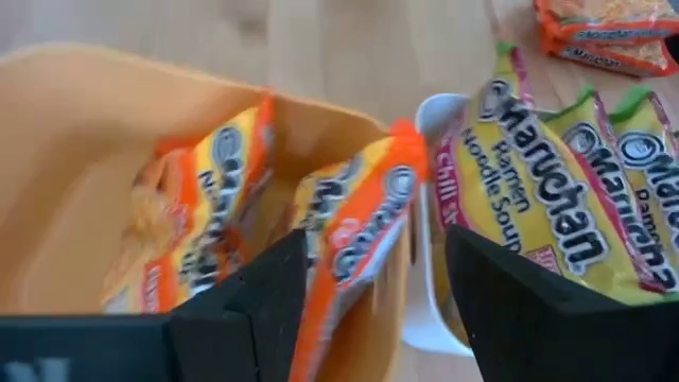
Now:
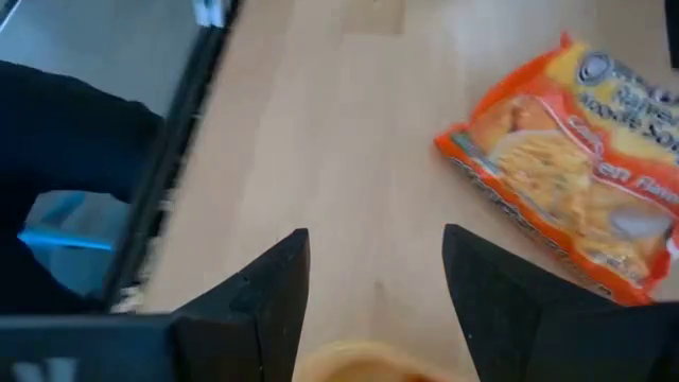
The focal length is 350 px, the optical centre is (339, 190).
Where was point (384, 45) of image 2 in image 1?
out of view
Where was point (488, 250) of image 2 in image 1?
on the gripper
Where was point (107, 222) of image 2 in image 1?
out of view
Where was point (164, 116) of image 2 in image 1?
out of view
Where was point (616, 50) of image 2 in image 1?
out of view
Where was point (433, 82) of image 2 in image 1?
out of view
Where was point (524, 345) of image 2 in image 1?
on the gripper
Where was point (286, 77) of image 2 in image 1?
out of view
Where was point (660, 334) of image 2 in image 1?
on the gripper
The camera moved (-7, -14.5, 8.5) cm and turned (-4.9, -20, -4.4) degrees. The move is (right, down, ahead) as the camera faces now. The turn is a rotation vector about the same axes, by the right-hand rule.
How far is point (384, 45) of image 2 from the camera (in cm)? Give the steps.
Match in image 1: out of view, so can't triangulate
Depth by eye ≈ 26.1 cm
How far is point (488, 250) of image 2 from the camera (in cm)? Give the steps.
Match in image 1: it moves with the camera, so can't triangulate
Depth by eye ≈ 8.8 cm
